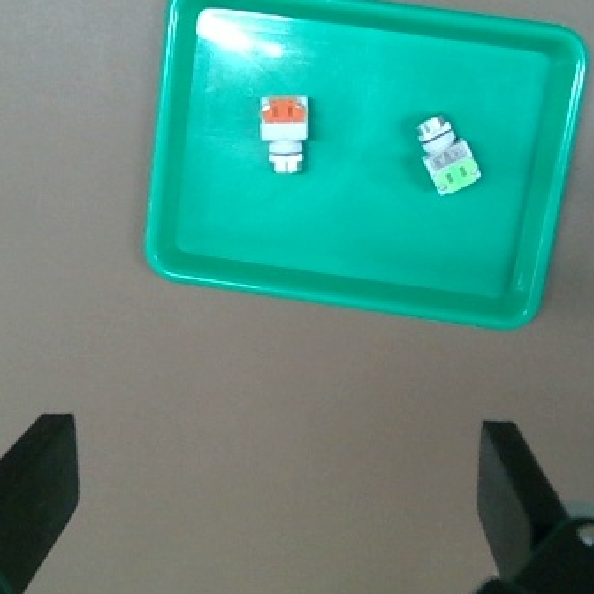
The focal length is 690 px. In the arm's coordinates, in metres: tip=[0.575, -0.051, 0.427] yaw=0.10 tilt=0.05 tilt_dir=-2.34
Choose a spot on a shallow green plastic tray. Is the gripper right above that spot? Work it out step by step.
Shallow green plastic tray: at (354, 230)
Going straight down, the gripper lands at: (330, 212)
Gap right in the image ≈ 0.020 m
Gap up in the image ≈ -0.016 m
Image right, in the arm's axes = (cos(yaw), sin(yaw)) = (cos(0.10), sin(0.10)) = (0.995, 0.100)
Image up, in the arm's axes = (-sin(yaw), cos(yaw)) = (-0.100, 0.995)
Move = gap right * image right + gap up * image up = 0.020 * (0.995, 0.100) + (-0.016) * (-0.100, 0.995) = (0.022, -0.014) m
Target = tip + move = (0.575, -0.051) + (0.022, -0.014) = (0.597, -0.065) m
Length of the move = sqrt(0.022^2 + (-0.014)^2) = 0.026 m
Lined up (within 0.02 m)? 0.026 >= 0.02, so no
